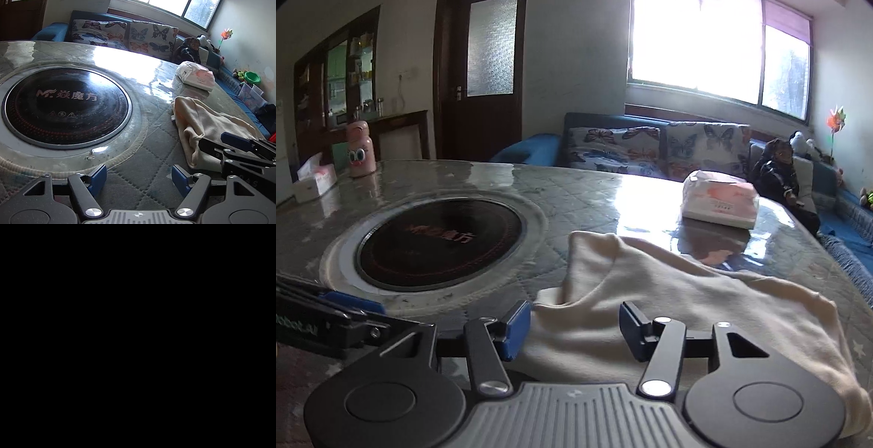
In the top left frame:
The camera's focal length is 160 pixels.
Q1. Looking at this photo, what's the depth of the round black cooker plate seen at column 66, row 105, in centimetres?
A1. Its depth is about 23.7 cm.

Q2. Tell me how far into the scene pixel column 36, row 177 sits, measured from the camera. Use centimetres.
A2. Pixel column 36, row 177 sits about 12.9 cm away.

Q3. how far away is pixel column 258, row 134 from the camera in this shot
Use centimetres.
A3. 40.9 cm from the camera.

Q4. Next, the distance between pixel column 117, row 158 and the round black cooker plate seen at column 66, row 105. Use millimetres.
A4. That's roughly 126 mm.

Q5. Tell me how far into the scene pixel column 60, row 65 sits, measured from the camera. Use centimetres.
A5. 33.5 cm.

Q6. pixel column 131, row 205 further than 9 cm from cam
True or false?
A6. True

